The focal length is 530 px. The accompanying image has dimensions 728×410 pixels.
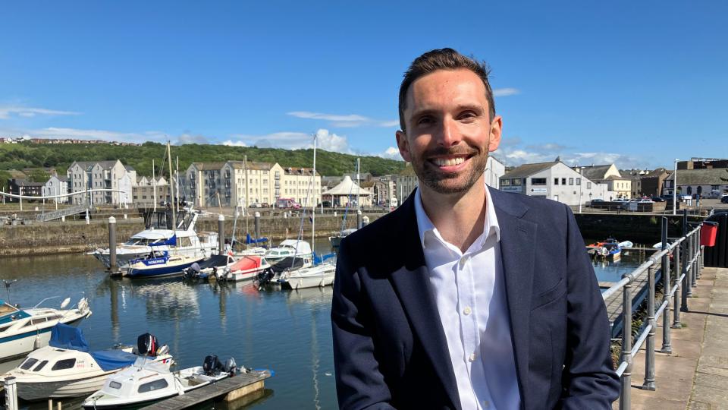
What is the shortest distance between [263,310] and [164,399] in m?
11.6

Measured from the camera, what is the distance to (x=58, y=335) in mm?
16797

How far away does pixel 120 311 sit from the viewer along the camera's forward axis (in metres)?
25.6

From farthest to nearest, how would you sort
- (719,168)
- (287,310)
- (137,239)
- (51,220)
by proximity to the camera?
(719,168) > (51,220) > (137,239) > (287,310)

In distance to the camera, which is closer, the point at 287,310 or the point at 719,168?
the point at 287,310

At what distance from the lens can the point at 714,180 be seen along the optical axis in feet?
246

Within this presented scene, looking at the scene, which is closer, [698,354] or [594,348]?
[594,348]

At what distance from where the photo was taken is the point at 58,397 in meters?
14.3

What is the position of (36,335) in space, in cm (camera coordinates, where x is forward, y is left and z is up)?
(1828, 1126, -449)

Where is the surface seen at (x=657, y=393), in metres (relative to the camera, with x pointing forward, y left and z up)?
(4.59, -2.53, -1.62)

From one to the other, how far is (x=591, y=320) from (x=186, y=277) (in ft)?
117

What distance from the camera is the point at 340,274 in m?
1.96

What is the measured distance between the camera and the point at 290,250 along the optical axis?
39.9 metres

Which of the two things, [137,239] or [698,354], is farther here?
[137,239]

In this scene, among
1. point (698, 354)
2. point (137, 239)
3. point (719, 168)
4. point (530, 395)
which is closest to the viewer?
point (530, 395)

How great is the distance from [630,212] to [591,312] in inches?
2417

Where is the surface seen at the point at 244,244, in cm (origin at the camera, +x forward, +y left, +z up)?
(4772, 1070, -357)

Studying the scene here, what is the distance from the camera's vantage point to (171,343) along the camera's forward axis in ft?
64.8

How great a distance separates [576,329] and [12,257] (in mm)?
51620

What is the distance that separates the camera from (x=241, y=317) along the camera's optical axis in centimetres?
2377

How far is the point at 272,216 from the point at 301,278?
34657mm

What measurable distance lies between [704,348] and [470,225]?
5.40m

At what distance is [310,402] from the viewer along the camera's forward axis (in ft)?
46.4
